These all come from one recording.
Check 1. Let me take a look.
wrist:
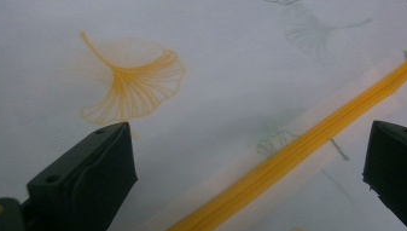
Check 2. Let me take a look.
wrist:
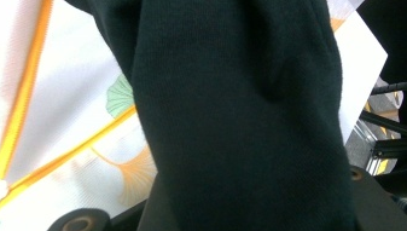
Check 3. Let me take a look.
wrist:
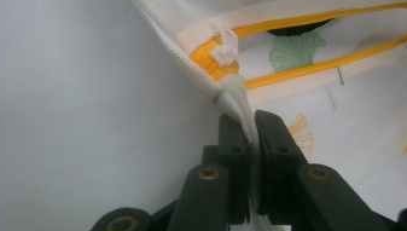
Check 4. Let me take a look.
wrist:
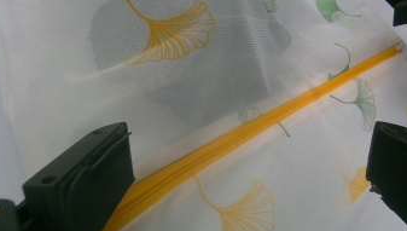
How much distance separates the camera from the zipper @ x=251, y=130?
20 cm.
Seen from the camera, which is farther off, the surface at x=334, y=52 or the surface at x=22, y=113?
The surface at x=334, y=52.
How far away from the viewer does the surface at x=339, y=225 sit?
20 cm.
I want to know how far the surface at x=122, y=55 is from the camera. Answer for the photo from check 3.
13 cm.
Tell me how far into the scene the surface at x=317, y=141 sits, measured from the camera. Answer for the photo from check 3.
17 cm.
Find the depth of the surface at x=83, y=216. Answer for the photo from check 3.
11 cm.
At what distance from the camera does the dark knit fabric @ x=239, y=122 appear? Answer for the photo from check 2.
6 cm.
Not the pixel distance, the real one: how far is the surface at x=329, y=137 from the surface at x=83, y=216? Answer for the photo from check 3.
15 cm.
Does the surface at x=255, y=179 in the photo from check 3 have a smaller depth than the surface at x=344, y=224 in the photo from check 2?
No.
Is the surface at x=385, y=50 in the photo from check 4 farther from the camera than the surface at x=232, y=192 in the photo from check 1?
Yes.
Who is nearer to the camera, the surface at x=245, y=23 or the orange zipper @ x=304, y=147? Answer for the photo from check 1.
The orange zipper @ x=304, y=147.
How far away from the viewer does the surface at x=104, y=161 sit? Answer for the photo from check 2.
21 cm.
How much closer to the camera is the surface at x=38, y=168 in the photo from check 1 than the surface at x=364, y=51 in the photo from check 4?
17 cm.
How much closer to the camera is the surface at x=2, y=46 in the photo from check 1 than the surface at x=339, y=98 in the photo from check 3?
3 cm.
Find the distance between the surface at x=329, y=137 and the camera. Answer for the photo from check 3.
17 cm.
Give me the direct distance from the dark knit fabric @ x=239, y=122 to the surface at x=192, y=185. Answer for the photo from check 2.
2 cm.
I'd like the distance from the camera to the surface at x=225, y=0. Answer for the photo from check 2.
6 cm.
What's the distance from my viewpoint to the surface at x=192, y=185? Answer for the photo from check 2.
6 cm.
